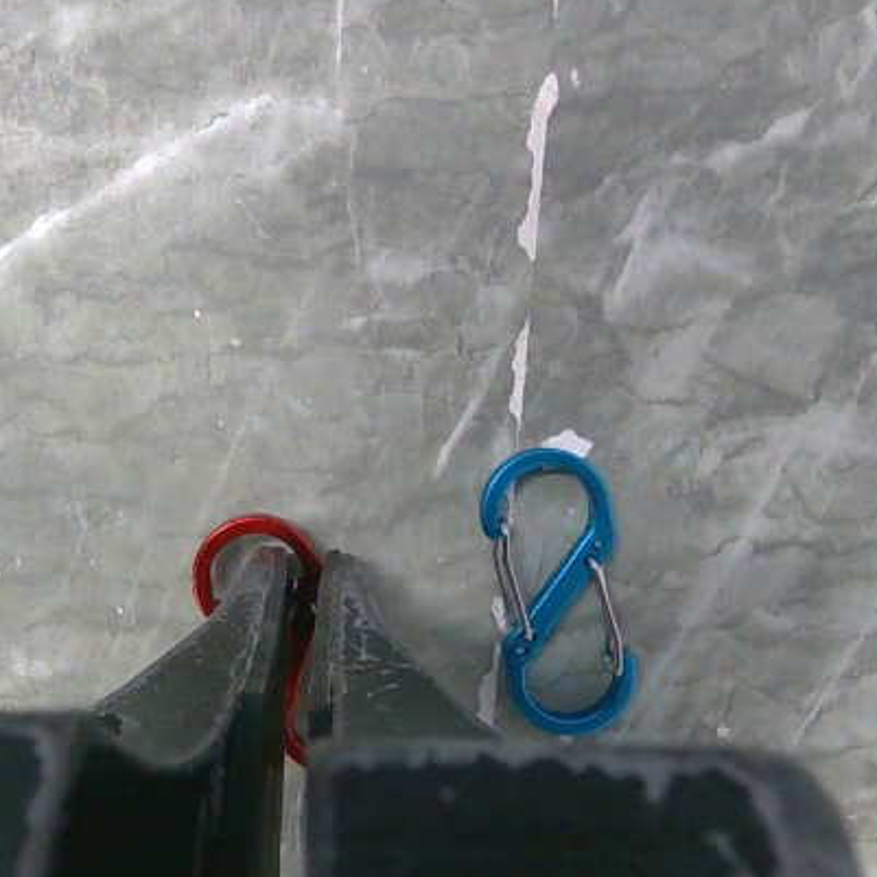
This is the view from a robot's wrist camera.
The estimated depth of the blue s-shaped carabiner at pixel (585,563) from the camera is 15.0 centimetres.
